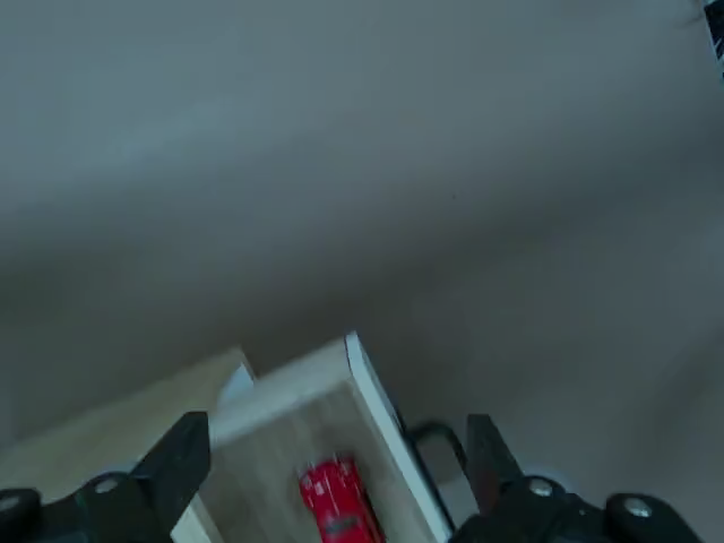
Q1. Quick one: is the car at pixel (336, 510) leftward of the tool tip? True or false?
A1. true

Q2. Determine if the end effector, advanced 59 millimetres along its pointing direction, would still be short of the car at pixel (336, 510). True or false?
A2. true

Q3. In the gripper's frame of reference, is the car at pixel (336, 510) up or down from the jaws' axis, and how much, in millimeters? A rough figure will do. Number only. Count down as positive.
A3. 137

